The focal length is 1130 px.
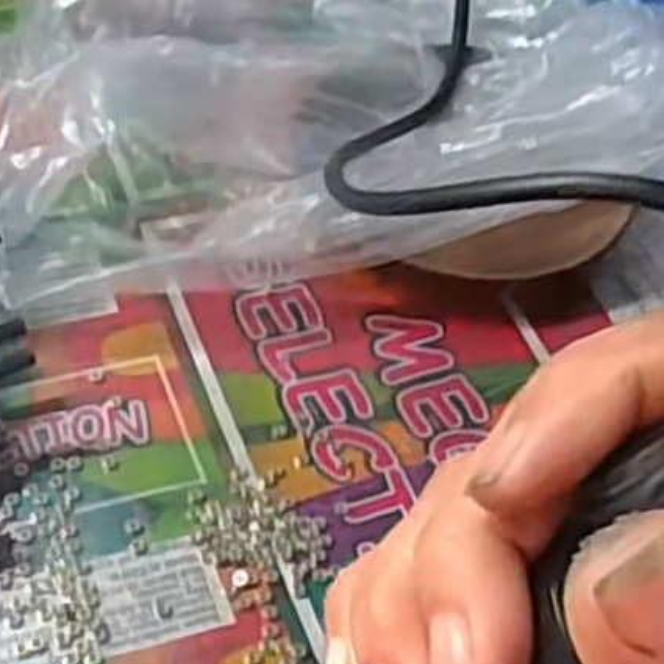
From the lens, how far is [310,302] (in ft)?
1.22

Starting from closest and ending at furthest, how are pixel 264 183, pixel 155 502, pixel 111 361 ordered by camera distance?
pixel 155 502 < pixel 111 361 < pixel 264 183

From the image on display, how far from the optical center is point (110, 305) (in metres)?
0.36

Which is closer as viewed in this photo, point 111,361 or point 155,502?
point 155,502

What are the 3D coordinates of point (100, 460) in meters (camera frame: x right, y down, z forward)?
(-0.067, 0.037, 0.321)

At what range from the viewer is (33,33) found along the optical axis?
40.0 centimetres

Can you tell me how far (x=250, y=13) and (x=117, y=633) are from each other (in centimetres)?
25.6

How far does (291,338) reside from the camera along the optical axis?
36.2 centimetres

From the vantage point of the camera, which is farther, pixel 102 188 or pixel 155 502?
pixel 102 188

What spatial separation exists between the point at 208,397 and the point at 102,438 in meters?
0.04

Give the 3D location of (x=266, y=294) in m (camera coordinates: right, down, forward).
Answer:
(-0.022, -0.011, 0.372)

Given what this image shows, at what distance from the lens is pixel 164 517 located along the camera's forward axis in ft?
1.02

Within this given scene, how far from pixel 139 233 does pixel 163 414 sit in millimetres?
74

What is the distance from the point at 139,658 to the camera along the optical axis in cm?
28.1

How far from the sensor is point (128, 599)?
0.29 metres

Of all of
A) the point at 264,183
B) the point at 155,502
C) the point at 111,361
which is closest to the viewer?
the point at 155,502

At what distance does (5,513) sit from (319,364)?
10.8 cm

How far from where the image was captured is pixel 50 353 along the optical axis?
0.34 meters

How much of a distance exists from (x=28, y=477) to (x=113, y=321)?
0.209 feet

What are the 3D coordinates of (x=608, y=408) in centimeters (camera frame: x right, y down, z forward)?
(3.6, 1.1, 15.3)

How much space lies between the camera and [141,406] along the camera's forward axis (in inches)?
13.22

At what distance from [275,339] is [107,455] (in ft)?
0.23

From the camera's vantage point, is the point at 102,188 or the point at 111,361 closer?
the point at 111,361
